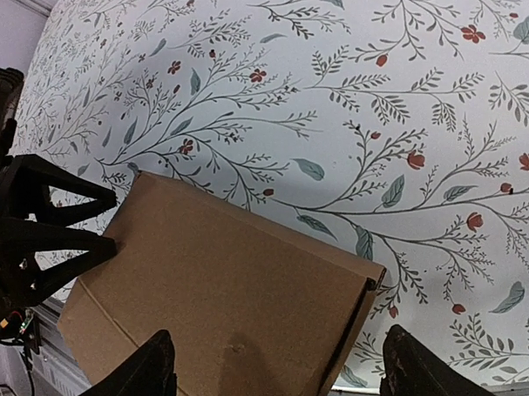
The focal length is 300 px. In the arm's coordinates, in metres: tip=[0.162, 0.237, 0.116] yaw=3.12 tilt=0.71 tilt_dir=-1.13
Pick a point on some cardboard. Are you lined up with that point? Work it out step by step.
Cardboard: pixel (262, 305)
Spot straight below the gripper: (303, 325)
Offset right in the picture ≈ -0.019 m
Offset up in the picture ≈ 0.009 m
Picture right, in the arm's axes = (cos(yaw), sin(yaw)) = (cos(3.12), sin(3.12)) = (-1.000, 0.022)
Picture up, in the arm's axes = (-sin(yaw), cos(yaw)) = (-0.022, -1.000)
Move = offset right * picture right + offset up * picture up = -0.019 * (-1.000, 0.022) + 0.009 * (-0.022, -1.000) = (0.019, -0.009) m
New position = tip + move = (0.162, 0.237) + (0.019, -0.009) = (0.181, 0.228) m
Distance to move = sqrt(0.019^2 + (-0.009)^2) = 0.021 m
Lined up (within 0.02 m)? 0.021 >= 0.02, so no
